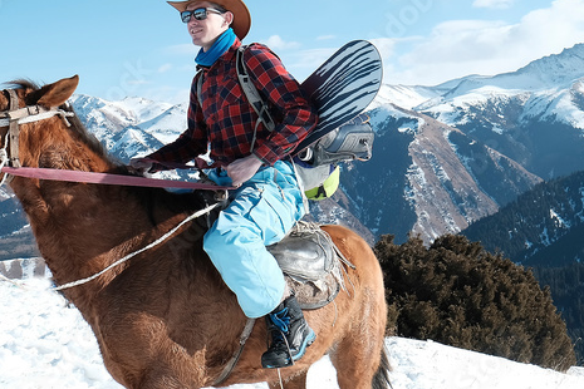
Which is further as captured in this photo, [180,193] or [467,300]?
[467,300]

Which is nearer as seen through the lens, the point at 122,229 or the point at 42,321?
the point at 122,229

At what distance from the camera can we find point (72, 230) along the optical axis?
156 inches

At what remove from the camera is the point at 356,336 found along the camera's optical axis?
529cm

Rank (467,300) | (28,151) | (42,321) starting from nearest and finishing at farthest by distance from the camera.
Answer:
(28,151)
(42,321)
(467,300)

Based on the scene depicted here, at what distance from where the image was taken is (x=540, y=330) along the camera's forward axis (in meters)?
16.6

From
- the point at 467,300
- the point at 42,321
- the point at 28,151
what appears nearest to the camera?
the point at 28,151

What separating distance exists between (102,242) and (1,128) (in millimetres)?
832

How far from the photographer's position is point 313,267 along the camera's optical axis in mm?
4583

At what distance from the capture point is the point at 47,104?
3.84 m

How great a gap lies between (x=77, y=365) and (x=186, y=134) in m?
4.81

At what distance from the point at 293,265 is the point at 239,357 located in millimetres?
695

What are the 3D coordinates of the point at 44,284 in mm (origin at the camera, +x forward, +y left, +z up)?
(15530, 5550, -2030)

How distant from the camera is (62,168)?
391 cm

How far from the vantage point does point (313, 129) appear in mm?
4190

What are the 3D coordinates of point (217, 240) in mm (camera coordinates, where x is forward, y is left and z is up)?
(3958, 429, -271)

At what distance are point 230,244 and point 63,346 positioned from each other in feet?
19.8

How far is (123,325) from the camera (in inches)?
156

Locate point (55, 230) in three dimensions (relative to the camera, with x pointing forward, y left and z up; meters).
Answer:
(3.96, 1.35, -0.21)

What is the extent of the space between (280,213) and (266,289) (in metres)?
0.50

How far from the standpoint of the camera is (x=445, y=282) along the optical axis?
54.0 feet

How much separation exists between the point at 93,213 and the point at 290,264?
1.30 meters
